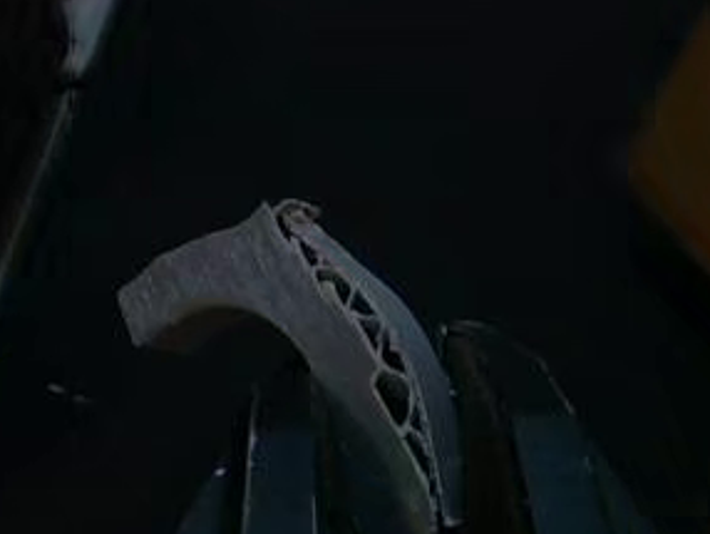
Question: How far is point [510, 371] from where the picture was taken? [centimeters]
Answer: 9.2 centimetres.

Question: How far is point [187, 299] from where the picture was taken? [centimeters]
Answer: 11.7 centimetres.

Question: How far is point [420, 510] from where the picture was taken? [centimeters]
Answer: 8.7 centimetres.

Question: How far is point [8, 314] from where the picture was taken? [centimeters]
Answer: 100.0 centimetres.

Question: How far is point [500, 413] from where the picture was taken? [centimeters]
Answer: 8.6 centimetres.

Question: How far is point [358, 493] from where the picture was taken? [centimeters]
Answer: 9.1 centimetres.

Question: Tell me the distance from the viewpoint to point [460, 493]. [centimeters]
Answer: Approximately 8.7 centimetres.

